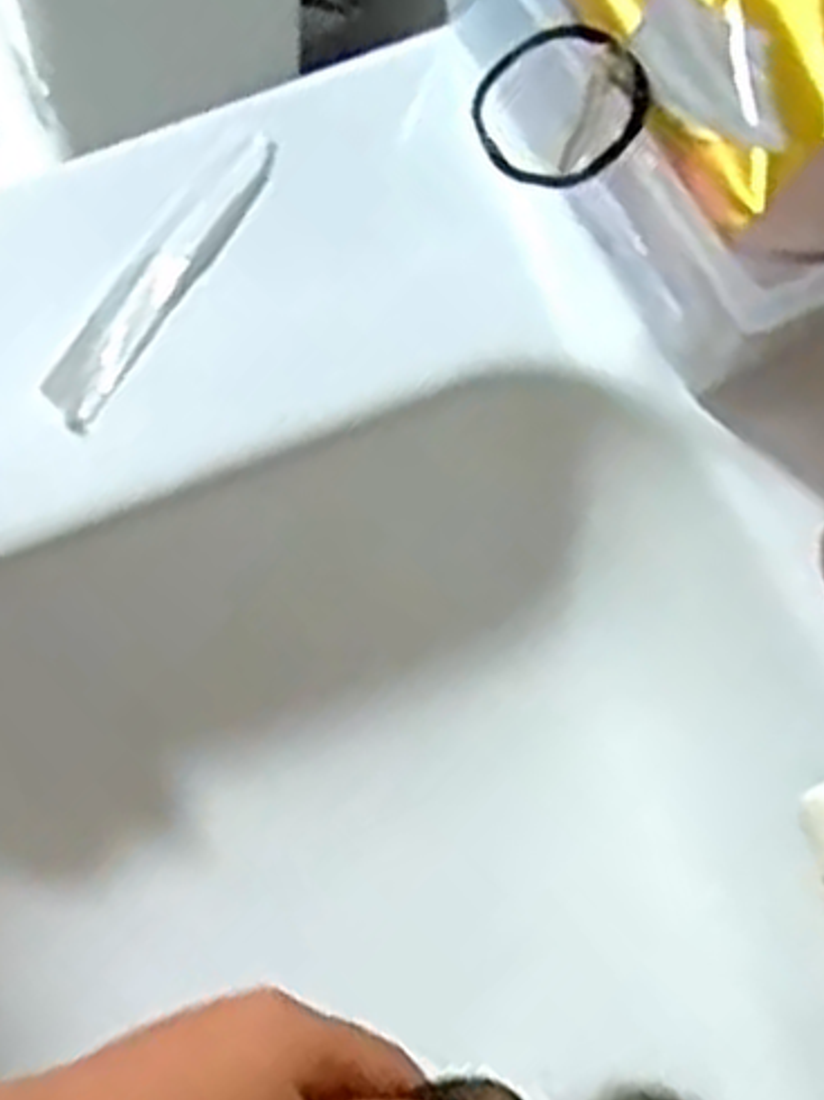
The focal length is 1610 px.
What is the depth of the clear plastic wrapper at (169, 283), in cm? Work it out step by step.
Endpoints: (265, 135), (57, 413)
Physical size ≈ 12.4 cm
Size in the image = √((265 − 57)² + (413 − 135)²) = 347 px
Depth = focal length × physical size ÷ size in the image = 1610 × 12.4 ÷ 347 = 57.5 cm
